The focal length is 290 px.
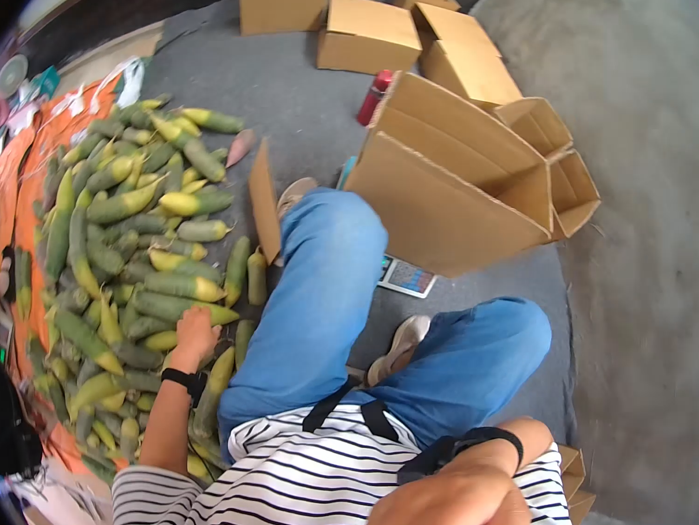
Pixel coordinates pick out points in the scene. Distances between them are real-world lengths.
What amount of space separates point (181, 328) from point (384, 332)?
0.521m

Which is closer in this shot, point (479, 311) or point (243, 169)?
point (479, 311)

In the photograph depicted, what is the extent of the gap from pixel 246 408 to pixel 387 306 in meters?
0.503

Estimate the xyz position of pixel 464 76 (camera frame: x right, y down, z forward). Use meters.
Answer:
(0.387, -0.660, 0.789)

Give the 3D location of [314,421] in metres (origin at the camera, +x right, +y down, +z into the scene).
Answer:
(-0.048, 0.202, 0.325)

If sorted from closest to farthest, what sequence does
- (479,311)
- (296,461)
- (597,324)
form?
1. (296,461)
2. (479,311)
3. (597,324)

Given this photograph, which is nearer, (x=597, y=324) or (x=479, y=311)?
(x=479, y=311)

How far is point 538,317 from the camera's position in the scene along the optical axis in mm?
336

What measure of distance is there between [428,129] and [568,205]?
1.950ft

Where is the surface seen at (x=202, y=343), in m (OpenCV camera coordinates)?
(-0.251, 0.133, 0.424)

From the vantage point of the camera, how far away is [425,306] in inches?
31.55

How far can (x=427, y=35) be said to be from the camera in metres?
0.831

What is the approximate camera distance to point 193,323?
45.1cm

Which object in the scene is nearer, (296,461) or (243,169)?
(296,461)

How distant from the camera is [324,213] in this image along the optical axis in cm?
32.7

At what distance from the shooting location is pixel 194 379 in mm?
393

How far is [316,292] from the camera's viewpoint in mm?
317

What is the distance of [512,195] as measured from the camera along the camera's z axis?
544 mm

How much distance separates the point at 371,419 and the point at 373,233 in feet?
0.793

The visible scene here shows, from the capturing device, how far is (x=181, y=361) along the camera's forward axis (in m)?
0.378

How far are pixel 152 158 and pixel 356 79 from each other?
0.728 metres

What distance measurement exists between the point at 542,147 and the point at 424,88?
59.9 cm

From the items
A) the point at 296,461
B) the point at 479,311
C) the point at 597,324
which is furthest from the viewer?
the point at 597,324
